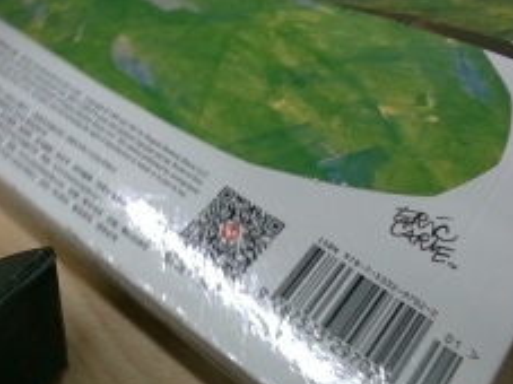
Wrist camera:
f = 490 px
Operator: In this image, would the QR code near (x=231, y=231) be right or left of the book near (x=308, y=136)?
Robot: Left
Operator: which way does the barcode near (x=326, y=290) need to move to get to the QR code near (x=231, y=231)? left or right?
Robot: Left
Operator: In image coordinates, must the book near (x=308, y=136) move up or down to reach the barcode near (x=326, y=290)?
Robot: Down
